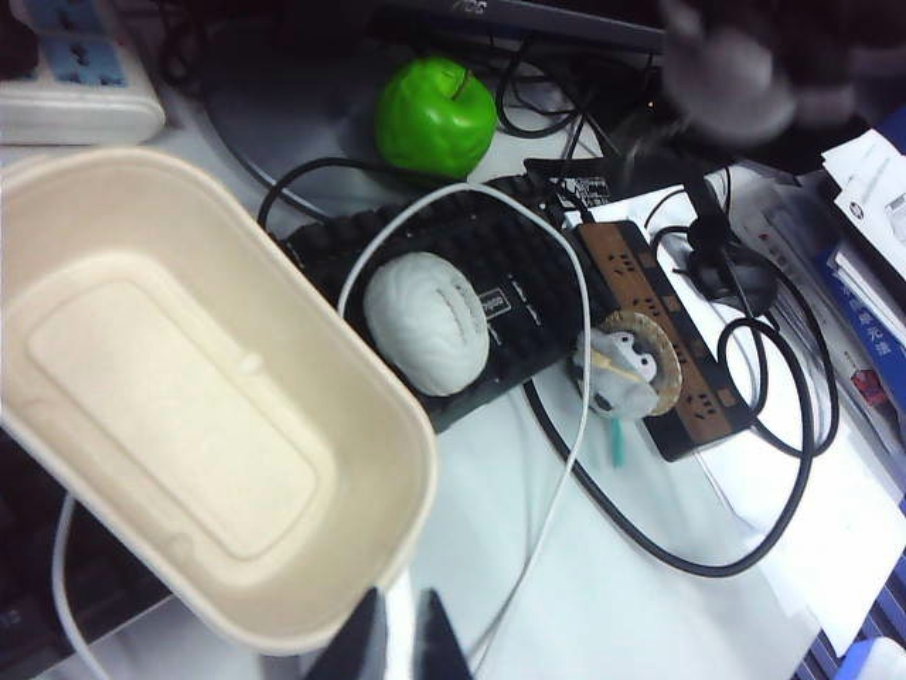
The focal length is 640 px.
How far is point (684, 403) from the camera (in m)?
0.462
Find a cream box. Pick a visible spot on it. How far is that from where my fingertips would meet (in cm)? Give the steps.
Where the fingertips would meet: pixel (402, 599), depth ≈ 9.5 cm
Cream box: pixel (214, 384), depth ≈ 26.7 cm
Forward = object depth - fingertip depth = 26.7 - 9.5 = 17.2 cm
Right of the fingertips ≈ -9.5 cm
Down from the fingertips ≈ -2.0 cm
Distance = √(forward² + right² + down²) = √(17.2² + (-9.5)² + (-2.0)²) = 19.8 cm
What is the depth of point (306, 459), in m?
0.278
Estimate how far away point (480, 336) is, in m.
0.319
